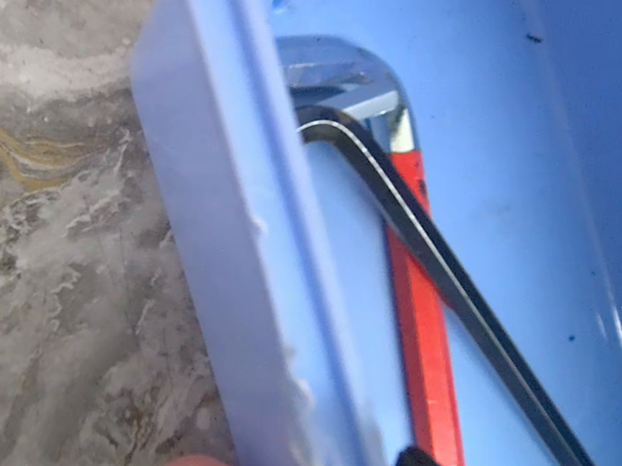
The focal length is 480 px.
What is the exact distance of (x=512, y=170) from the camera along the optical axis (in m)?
0.183

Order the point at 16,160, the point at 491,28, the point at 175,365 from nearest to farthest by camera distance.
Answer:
1. the point at 16,160
2. the point at 175,365
3. the point at 491,28

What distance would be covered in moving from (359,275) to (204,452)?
63 mm

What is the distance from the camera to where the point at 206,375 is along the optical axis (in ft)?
0.425

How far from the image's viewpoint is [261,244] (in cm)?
5.9

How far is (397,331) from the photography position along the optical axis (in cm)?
15.8

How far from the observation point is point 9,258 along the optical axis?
0.335ft

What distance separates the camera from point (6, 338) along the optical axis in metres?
0.102

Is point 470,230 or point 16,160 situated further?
point 470,230

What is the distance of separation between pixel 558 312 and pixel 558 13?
9.0 cm

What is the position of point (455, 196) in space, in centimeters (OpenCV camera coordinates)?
(4.1, -1.1, 17.1)

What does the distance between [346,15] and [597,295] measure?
0.123 meters

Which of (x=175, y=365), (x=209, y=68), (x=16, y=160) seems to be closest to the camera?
(x=209, y=68)

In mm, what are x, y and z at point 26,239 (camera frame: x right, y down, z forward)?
(-68, 2, 104)

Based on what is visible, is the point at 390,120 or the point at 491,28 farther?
the point at 491,28

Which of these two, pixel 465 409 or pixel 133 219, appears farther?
pixel 465 409

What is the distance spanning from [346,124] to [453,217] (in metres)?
0.054

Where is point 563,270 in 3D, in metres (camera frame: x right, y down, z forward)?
(0.077, 0.011, 0.194)

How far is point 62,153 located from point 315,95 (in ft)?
0.224

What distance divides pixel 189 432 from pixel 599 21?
0.162 metres

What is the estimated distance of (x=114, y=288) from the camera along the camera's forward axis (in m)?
0.116

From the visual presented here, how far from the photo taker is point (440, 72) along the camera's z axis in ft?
0.553

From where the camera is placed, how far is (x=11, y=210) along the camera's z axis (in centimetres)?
10.2
